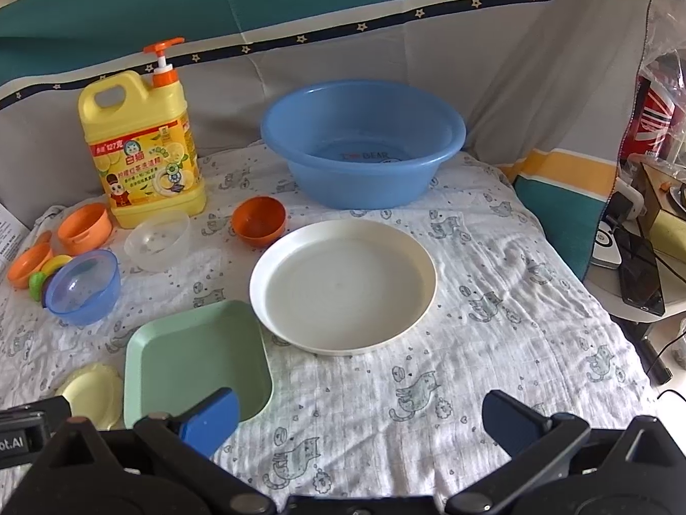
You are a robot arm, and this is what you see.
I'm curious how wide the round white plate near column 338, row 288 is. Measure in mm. 189 mm
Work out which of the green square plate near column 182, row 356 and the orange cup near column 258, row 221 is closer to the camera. the green square plate
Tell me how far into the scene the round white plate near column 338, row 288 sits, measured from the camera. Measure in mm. 394 mm
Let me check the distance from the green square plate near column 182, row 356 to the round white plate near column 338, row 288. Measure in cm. 17.4 cm
